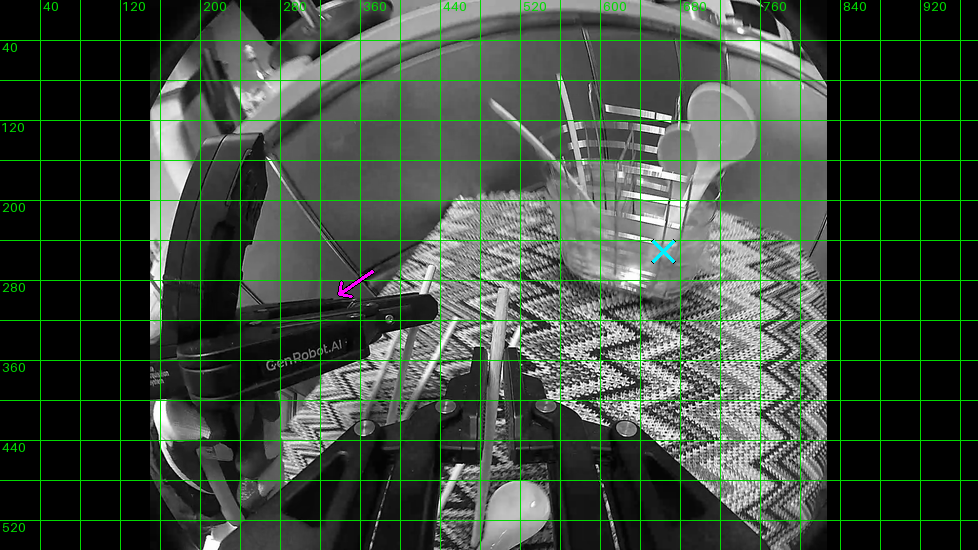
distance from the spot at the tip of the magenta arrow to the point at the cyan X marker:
21.6 inches
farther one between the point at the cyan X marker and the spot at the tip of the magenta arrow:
the spot at the tip of the magenta arrow
